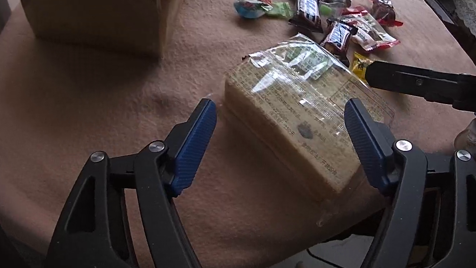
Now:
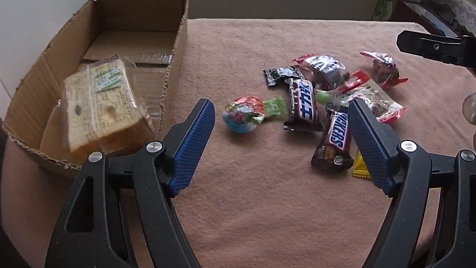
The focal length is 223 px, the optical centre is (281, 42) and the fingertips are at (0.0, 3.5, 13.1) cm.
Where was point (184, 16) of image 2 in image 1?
out of view
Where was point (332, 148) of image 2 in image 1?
[331, 47]
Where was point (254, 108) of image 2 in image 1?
[263, 1]
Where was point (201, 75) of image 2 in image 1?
out of view
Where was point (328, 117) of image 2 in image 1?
[329, 25]
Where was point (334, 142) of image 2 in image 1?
[333, 42]
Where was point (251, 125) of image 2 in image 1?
[259, 12]
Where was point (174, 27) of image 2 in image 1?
out of view
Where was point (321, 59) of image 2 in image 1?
out of view
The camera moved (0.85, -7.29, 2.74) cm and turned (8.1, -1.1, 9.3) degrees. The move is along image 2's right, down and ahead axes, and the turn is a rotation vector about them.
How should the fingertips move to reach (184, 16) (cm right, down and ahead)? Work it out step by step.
Same point in image 1: out of view, so can't triangulate
Estimated depth ≈ 23.7 cm
Right of the camera ≈ -11.1 cm
Down from the camera ≈ -3.0 cm
Offset = (right, down, depth) - fingertips = (-11.1, -3.0, 23.7) - (0.0, 3.5, 13.1) = (-11.1, -6.5, 10.6) cm
Would the fingertips close on that exact spot? no
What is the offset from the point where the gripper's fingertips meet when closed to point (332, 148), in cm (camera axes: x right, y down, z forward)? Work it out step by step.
Same point in image 1: (331, 47)
Lens distortion: too large to triangulate
Estimated depth ≈ 18.7 cm
Right of the camera ≈ 4.8 cm
Down from the camera ≈ 9.9 cm
Offset = (right, down, depth) - fingertips = (4.8, 9.9, 18.7) - (0.0, 3.5, 13.1) = (4.8, 6.4, 5.6) cm
Would the fingertips close on that exact spot? no
